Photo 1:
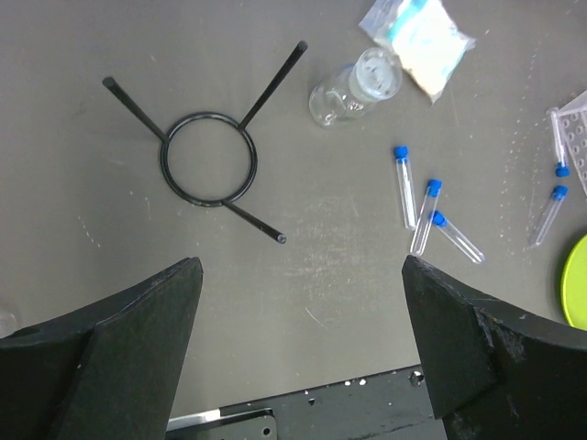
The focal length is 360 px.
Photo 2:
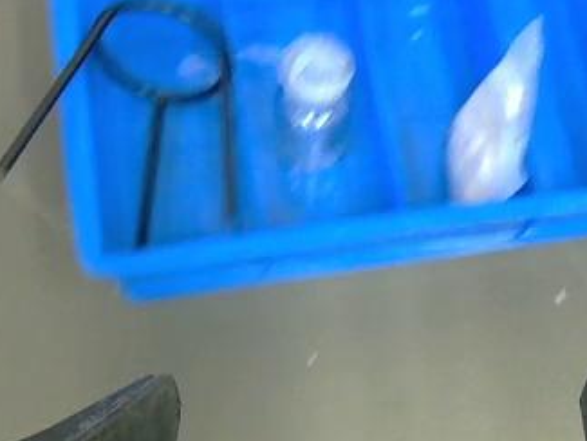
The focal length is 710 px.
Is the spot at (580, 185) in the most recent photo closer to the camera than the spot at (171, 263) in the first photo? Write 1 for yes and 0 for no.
0

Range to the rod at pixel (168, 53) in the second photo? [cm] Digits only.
49.2

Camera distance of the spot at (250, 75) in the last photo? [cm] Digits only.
48.9

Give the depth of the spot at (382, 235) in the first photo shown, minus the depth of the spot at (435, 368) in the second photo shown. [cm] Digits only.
-6.3

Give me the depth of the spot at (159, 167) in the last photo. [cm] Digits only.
46.8

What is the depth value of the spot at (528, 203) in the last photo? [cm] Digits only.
38.0

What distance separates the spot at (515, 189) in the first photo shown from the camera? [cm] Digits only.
43.2

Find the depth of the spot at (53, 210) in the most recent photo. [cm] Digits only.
46.3

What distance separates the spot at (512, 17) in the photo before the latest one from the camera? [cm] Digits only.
42.4

